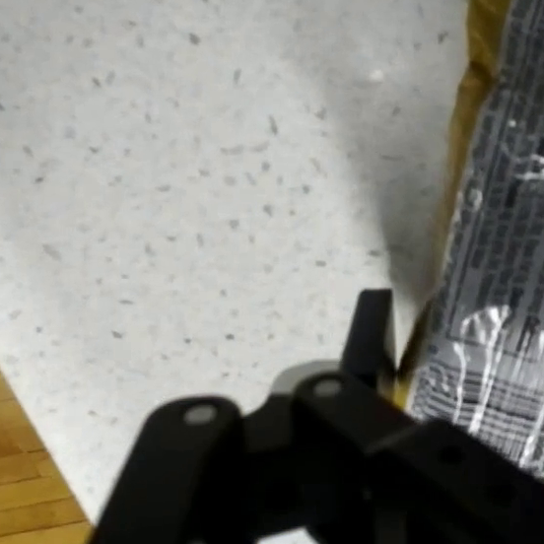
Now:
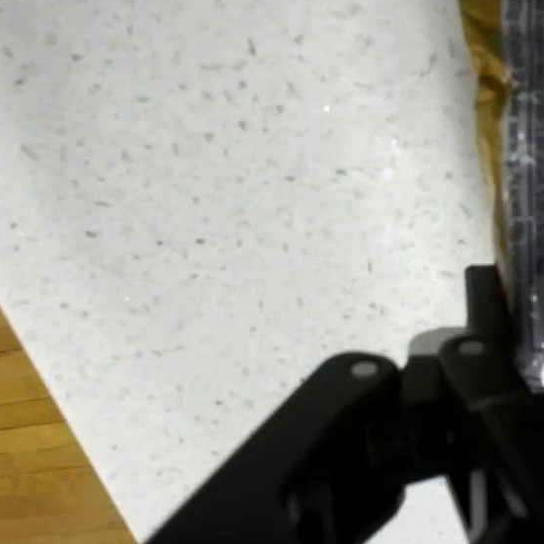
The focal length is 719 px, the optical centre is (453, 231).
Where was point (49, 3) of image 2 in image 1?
[66, 96]
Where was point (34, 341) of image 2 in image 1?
[64, 450]
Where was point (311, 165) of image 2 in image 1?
[343, 247]
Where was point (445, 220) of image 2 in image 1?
hidden
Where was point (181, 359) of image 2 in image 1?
hidden
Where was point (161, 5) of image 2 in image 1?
[178, 89]
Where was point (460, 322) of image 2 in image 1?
hidden
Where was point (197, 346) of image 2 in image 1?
hidden
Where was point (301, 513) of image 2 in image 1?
on the gripper
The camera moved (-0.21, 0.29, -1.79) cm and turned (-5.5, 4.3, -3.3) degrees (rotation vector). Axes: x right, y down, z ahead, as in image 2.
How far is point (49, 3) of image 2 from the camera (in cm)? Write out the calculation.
In image 1: (66, 96)
Lens distortion: small
Without the rotation = (66, 96) rotated by (5.5, -4.3, 3.3) degrees = (-7, -10)
Shift in x = -7 - 49 = -56 px
Pixels from centre = -7 - 453 = -460 px
Depth = (focal length * move right - pixels from centre * move ahead) / shift = (719 * (-0.21) - (-460) * (-1.79)) / (-56) = (-150.99 - 823.4) / (-56) = -974.39 / (-56) = 17.4 cm
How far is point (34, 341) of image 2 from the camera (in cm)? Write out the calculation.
In image 1: (64, 450)
Lens distortion: small
Without the rotation = (64, 450) rotated by (5.5, -4.3, 3.3) degrees = (-9, 360)
Shift in x = -9 - 34 = -43 px
Pixels from centre = -9 - 453 = -462 px
Depth = (focal length * move right - pixels from centre * move ahead) / shift = (719 * (-0.21) - (-462) * (-1.79)) / (-43) = (-150.99 - 826.98) / (-43) = -977.97 / (-43) = 22.7 cm
